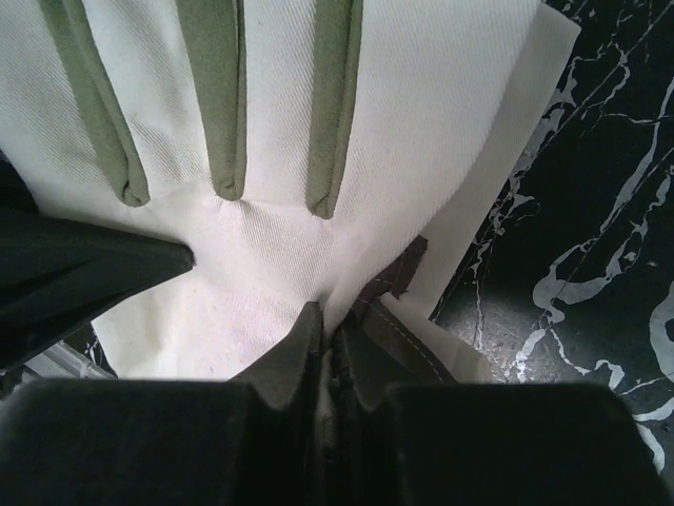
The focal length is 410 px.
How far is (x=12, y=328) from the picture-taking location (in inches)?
5.56

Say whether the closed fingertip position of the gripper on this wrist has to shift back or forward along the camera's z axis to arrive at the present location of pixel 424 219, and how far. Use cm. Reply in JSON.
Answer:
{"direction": "back", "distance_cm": 2.3}

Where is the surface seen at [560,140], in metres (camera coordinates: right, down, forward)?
(0.081, -0.042, 0.148)

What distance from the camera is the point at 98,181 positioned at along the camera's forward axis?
0.446 ft

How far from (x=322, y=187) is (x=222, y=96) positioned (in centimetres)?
3.8

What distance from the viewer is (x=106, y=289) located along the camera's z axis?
0.506 feet

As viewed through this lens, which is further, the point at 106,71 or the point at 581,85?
the point at 581,85

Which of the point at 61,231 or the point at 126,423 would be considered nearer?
the point at 126,423

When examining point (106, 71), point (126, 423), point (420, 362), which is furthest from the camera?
point (420, 362)

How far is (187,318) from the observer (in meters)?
0.174

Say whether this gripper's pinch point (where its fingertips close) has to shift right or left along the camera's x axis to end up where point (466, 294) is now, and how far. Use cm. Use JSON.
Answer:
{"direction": "right", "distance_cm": 5.7}

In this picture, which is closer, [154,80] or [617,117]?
[154,80]

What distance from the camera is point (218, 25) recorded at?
0.102 meters

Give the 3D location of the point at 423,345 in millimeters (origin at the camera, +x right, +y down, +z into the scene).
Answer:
(30, 30, 143)

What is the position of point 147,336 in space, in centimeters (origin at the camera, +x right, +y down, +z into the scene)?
(-8.5, 3.5, 18.3)

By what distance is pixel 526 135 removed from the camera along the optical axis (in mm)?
150

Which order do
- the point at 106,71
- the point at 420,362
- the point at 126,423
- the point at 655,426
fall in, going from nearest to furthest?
the point at 126,423
the point at 106,71
the point at 420,362
the point at 655,426

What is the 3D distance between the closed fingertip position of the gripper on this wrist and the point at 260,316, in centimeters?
3.1

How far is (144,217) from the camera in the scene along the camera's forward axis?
0.490 feet

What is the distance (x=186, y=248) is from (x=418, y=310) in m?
0.100

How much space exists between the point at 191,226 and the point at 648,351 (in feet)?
0.578

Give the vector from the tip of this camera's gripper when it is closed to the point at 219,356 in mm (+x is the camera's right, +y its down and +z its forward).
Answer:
(-48, 23, 26)

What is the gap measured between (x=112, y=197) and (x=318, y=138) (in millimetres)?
77

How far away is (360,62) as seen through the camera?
4.19 inches

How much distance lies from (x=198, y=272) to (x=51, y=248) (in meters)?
0.050

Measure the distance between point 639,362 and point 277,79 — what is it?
163 millimetres

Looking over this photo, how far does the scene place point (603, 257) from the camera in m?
0.151
